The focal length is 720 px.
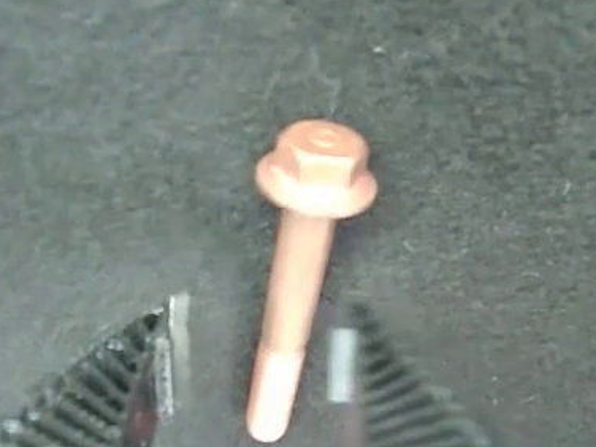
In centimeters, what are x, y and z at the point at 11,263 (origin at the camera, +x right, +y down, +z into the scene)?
(-5.5, 0.8, 13.4)

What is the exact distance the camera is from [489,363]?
151 millimetres

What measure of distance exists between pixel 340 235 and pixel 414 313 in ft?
0.077

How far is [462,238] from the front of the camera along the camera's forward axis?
0.137 meters

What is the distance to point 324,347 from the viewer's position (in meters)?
0.148

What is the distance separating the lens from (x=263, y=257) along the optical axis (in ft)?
0.448

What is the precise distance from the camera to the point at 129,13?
114mm

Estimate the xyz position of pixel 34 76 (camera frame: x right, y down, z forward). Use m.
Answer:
(-0.044, -0.024, 0.118)

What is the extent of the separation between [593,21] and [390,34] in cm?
3.2

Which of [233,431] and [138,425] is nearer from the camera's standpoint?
[138,425]

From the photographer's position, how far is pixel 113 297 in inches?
5.47

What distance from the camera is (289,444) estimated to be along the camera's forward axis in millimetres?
159

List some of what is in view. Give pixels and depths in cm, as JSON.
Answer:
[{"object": "copper bolt", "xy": [303, 268], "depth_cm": 12.6}]

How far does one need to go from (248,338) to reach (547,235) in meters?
0.061

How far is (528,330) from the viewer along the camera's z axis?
0.148 meters
